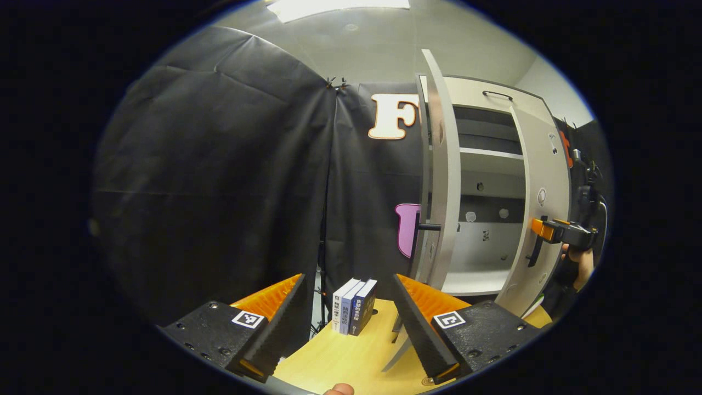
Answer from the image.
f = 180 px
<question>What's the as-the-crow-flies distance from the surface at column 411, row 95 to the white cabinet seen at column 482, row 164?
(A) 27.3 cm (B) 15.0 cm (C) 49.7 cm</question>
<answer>C</answer>
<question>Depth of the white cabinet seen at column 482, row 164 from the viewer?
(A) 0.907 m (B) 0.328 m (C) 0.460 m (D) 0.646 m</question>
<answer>C</answer>
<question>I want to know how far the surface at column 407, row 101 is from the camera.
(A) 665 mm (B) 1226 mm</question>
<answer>A</answer>
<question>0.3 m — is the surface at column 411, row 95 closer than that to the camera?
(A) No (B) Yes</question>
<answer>A</answer>
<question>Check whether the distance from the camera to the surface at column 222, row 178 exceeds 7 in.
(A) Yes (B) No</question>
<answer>A</answer>
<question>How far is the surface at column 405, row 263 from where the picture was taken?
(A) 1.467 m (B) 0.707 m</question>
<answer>B</answer>
